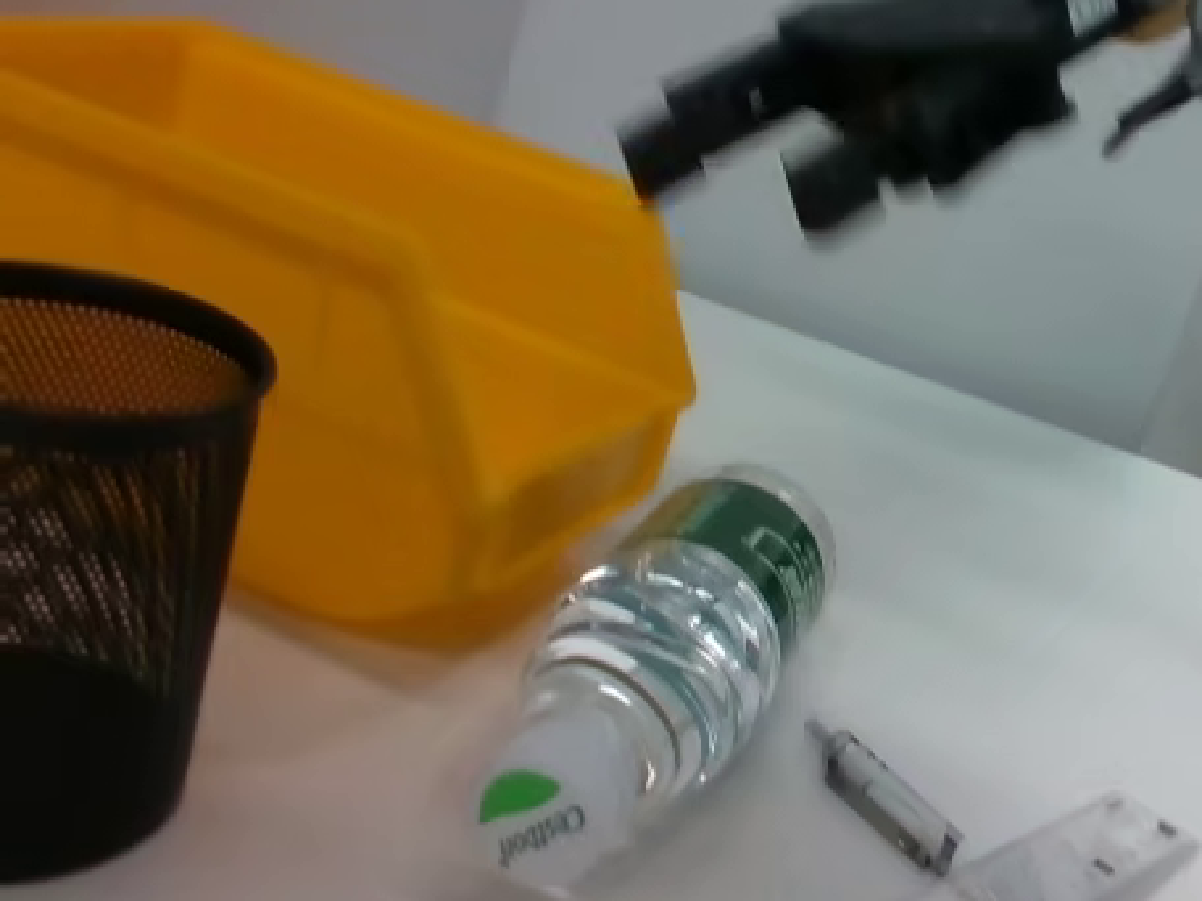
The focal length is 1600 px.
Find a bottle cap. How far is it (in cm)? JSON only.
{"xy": [560, 794], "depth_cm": 34.3}
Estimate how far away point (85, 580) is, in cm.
31.4
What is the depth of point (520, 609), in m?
0.496
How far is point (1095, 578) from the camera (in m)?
0.662
